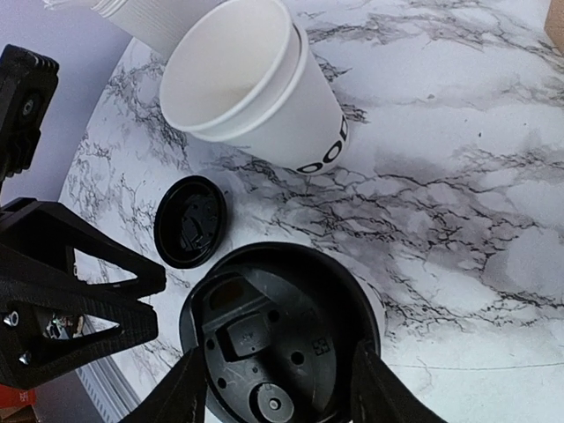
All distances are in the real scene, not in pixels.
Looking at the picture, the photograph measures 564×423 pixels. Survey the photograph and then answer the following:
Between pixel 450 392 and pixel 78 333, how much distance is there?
0.52 meters

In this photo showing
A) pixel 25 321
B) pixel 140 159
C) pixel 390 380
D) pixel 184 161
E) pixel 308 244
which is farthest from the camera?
pixel 140 159

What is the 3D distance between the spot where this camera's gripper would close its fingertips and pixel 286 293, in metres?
0.02

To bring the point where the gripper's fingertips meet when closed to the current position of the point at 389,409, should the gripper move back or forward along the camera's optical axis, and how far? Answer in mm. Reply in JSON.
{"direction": "back", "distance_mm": 36}

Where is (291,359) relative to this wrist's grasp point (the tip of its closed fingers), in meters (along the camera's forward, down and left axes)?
(0.005, 0.001, -0.005)

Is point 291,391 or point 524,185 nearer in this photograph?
point 291,391

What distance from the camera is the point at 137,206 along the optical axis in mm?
363

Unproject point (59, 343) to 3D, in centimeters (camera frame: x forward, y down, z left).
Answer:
(10.3, 6.0, 9.6)

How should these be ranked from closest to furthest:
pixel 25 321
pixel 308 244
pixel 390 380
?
pixel 390 380 → pixel 25 321 → pixel 308 244

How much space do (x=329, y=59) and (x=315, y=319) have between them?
0.24 m

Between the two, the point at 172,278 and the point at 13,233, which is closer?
the point at 13,233

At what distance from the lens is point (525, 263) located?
0.489ft

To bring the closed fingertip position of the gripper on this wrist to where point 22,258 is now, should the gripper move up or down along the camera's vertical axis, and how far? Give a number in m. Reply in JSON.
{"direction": "up", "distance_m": 0.032}

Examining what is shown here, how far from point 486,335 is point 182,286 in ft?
0.89

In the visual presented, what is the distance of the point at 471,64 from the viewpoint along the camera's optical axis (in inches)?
7.44

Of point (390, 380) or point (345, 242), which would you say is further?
point (345, 242)

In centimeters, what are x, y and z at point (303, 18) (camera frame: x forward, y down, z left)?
(28.7, -20.9, -3.2)

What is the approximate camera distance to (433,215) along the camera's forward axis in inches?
7.47

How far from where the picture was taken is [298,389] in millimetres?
94

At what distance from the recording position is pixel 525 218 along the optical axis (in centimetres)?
15.4

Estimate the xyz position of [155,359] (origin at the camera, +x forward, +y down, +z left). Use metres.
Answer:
(0.296, 0.170, 0.134)

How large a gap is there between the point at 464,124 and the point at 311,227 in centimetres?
14.3

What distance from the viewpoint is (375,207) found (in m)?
0.21

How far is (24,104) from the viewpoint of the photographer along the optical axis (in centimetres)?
8.8

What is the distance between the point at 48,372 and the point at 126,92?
487 mm

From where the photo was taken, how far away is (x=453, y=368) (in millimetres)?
159

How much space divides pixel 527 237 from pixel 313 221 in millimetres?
160
